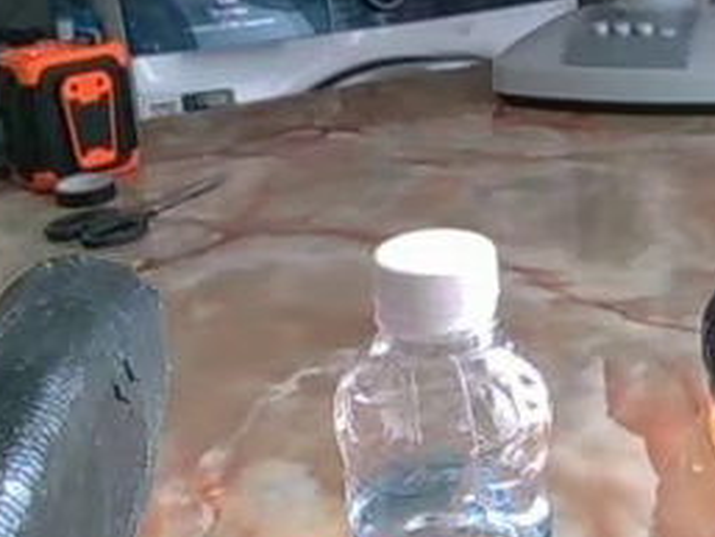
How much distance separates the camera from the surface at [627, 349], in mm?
489 mm

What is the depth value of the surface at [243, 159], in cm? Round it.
80 cm

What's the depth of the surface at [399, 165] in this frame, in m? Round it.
0.77 m

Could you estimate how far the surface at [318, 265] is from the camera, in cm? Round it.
61 cm

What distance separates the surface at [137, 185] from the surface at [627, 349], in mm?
391 mm

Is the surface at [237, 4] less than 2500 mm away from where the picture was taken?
yes

